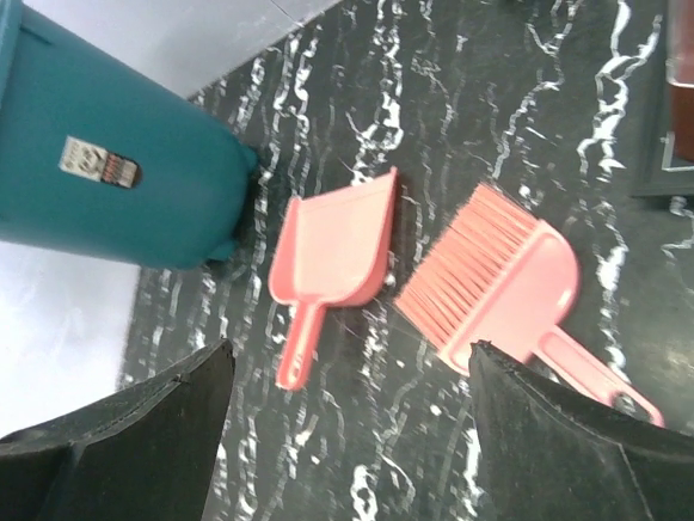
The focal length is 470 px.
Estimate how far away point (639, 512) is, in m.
0.062
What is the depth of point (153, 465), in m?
0.090
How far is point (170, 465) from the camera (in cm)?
9.9
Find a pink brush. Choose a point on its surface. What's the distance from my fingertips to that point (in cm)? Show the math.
Where the fingertips would meet: pixel (349, 354), depth ≈ 14.9 cm
Pink brush: pixel (498, 280), depth ≈ 32.7 cm
Forward = object depth - fingertip depth = 32.7 - 14.9 = 17.8 cm
Right of the fingertips ≈ 10.2 cm
Down from the fingertips ≈ -2.8 cm
Total distance = √(forward² + right² + down²) = √(17.8² + 10.2² + (-2.8)²) = 20.7 cm
